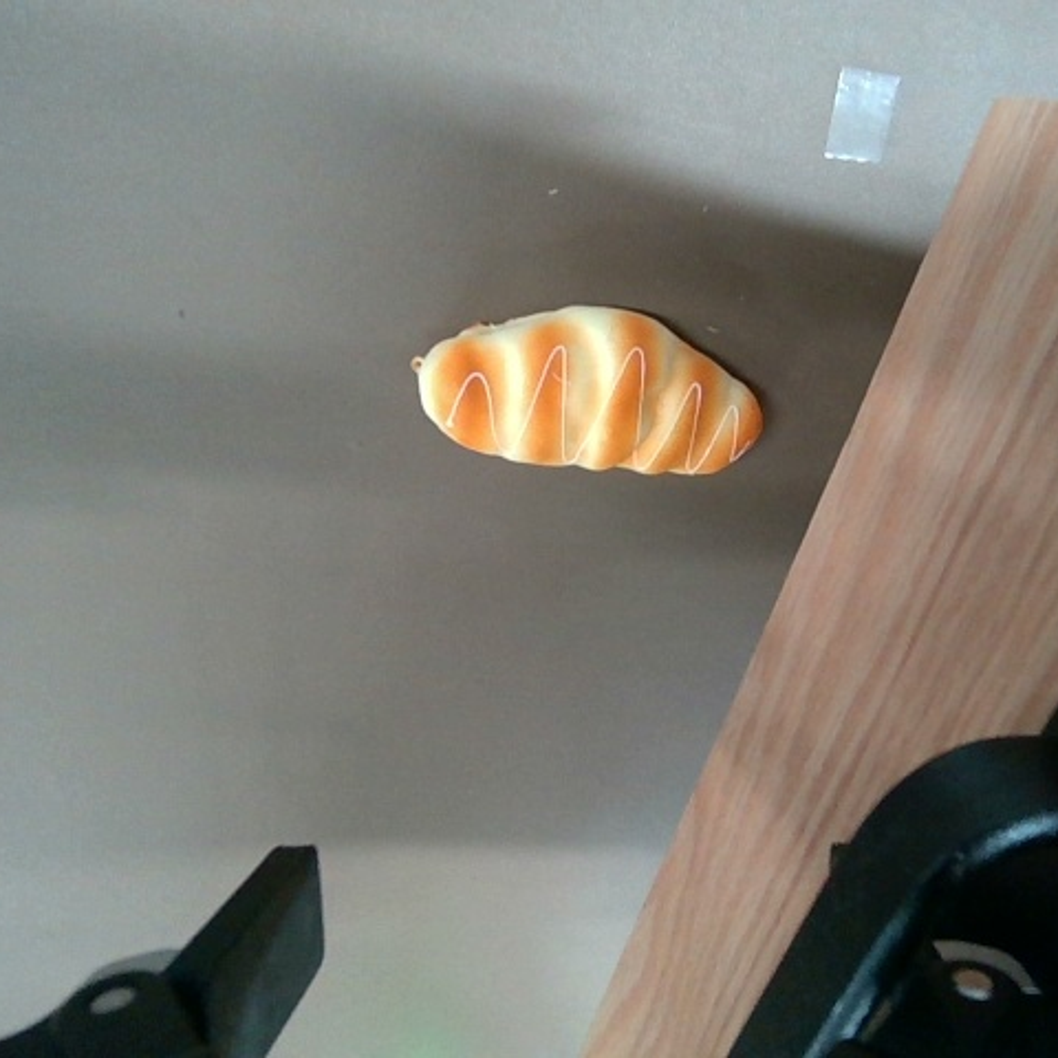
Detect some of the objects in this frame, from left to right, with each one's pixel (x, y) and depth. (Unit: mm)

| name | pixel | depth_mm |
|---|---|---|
| toy bread | [585, 386] | 304 |
| clear tape piece | [862, 106] | 314 |

